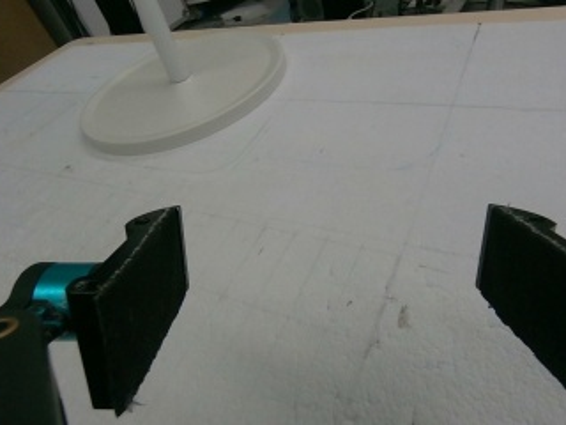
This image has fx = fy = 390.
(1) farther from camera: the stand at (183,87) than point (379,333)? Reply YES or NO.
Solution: YES
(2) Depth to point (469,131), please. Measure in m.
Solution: 0.228m
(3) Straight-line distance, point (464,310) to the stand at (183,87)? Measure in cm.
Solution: 30.4cm
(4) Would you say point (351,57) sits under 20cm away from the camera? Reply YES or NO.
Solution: NO
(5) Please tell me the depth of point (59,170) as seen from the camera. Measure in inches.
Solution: 13.0in
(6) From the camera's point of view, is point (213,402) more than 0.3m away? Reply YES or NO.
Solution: NO
